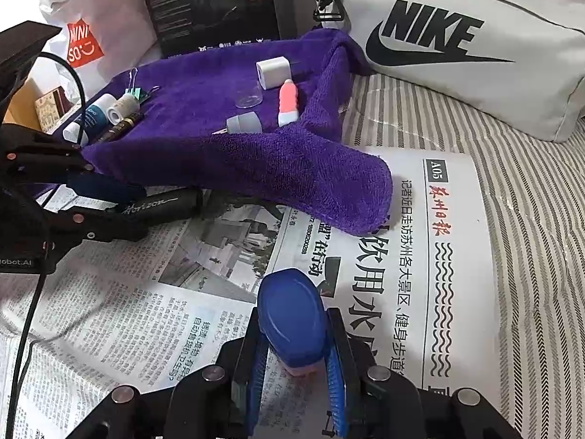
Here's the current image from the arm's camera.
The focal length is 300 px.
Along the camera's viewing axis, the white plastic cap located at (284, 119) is 20.7 cm out.
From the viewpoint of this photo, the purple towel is 15.3 cm away.
